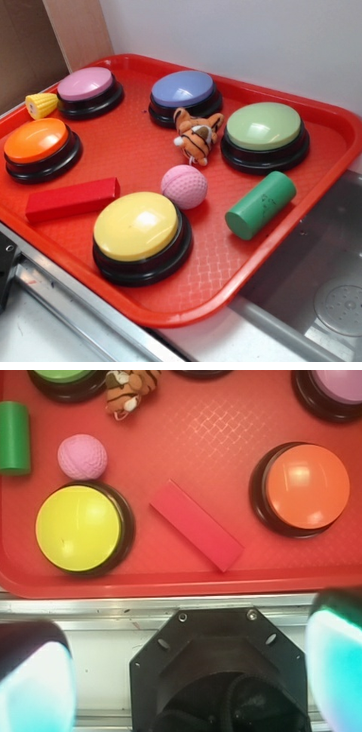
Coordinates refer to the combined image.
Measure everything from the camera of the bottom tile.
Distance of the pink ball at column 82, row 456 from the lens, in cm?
26.0 centimetres.
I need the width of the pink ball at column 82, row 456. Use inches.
1.6 inches.
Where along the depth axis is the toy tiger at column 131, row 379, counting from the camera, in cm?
26.2 centimetres.
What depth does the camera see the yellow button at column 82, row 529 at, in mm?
255 millimetres.
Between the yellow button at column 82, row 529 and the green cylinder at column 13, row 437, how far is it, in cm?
10.8 centimetres.
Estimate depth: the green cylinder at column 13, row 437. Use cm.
27.1 centimetres.
